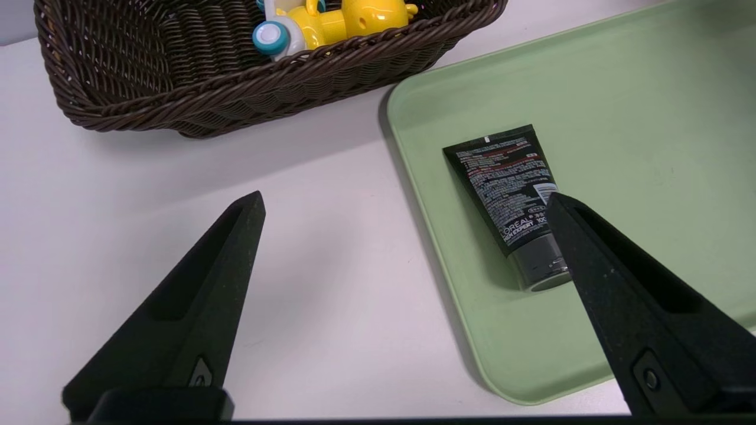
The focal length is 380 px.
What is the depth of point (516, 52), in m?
0.334
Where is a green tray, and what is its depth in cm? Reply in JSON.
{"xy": [631, 87], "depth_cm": 32.5}
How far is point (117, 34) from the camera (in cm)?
29.3
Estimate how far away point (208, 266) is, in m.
0.089
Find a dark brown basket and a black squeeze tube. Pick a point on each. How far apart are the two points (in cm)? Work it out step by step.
Dark brown basket: pixel (156, 65), depth: about 32.4 cm
Black squeeze tube: pixel (499, 164), depth: about 29.6 cm
Offset across the image: about 29.9 cm
Depth offset = 32.4 - 29.6 = 2.8 cm
Distance = sqrt(offset across the image^2 + depth offset^2) = sqrt(29.9^2 + 2.8^2) = 30.0 cm
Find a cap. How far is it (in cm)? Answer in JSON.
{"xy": [536, 258], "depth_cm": 24.8}
